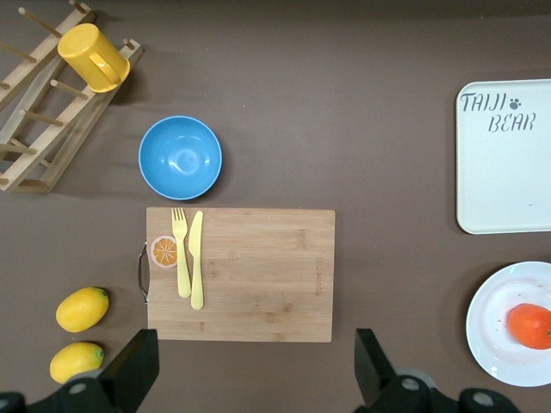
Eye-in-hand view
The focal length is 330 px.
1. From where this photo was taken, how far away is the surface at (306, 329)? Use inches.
Maybe 23.4 inches.
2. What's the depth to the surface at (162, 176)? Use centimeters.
It's roughly 56.4 centimeters from the lens.
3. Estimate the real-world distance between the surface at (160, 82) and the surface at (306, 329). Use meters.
0.508 meters
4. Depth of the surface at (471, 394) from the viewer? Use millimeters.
Roughly 97 millimeters from the viewpoint.
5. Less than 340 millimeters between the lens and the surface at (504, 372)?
No
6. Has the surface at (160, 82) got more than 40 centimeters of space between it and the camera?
Yes
